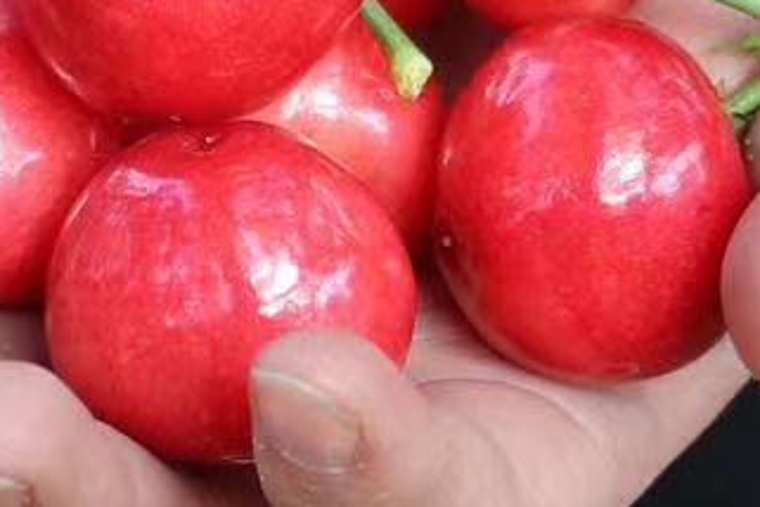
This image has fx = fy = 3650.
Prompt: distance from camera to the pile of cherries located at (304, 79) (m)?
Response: Roughly 0.337 m.

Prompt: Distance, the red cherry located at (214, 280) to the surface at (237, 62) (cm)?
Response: Roughly 2.4 cm.

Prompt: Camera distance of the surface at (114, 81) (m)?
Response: Roughly 0.327 m.

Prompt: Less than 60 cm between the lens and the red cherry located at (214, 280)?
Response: Yes.

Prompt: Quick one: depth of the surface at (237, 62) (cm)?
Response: Roughly 32.7 cm.

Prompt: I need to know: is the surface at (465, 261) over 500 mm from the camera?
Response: No.

